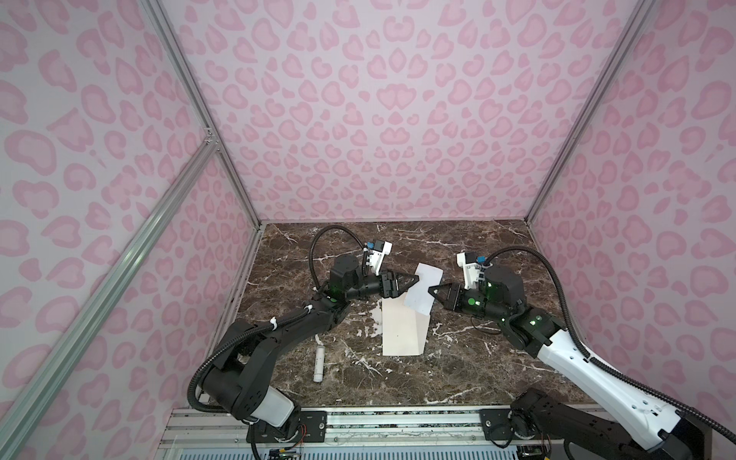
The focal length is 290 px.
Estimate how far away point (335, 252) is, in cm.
113.1
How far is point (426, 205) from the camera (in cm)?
121.3
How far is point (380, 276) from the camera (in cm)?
71.2
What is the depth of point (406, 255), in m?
1.119
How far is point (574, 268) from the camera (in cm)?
101.2
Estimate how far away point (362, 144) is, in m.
1.006
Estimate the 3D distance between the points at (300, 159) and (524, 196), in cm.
91.0
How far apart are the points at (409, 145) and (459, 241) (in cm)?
42.8
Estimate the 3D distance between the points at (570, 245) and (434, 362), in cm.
65.1
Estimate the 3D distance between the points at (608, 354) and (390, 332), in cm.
66.1
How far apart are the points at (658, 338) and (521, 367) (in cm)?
33.0
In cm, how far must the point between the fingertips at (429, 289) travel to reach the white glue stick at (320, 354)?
38.9
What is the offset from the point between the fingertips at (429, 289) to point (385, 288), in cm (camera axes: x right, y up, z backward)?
-11.3, 0.7, 3.4
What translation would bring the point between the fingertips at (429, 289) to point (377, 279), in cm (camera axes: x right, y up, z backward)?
-13.3, 2.7, 1.3
